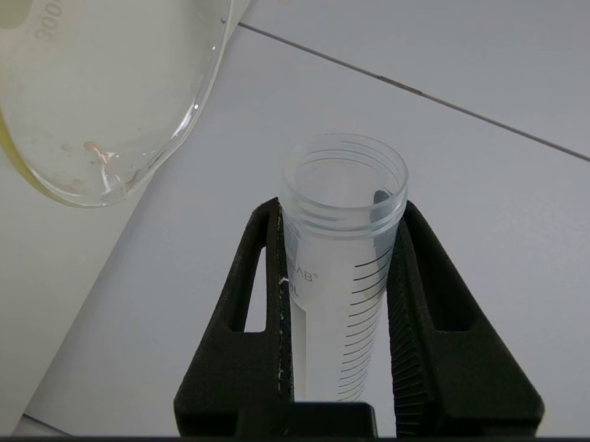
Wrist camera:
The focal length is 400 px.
Say how far the emptied tube at (342,245) is from the surface at (242,164). Use meters. No need to be exact. Leave out the unit.

0.25

Estimate the distance between the camera and the emptied tube at (342,245). Use meters. No need to be exact. Leave out the unit.

0.14

ok so the surface at (147,49) and the surface at (278,62), which one is further away from the camera in this shot

surface at (278,62)

Let me know the depth of the surface at (45,419). Use meters. No need to be exact. Leave out the unit.

0.31

Guess how far the surface at (300,251) is from the lens. Use meters. No need to be exact. Leave out the unit.

0.15

Estimate the camera's range to the surface at (225,260). Use meters. No need to be exact. Leave out the unit.

0.35

From where this photo was taken, how far away is the surface at (242,164)? Use meters. No need to be exact. Leave out the unit.

0.37

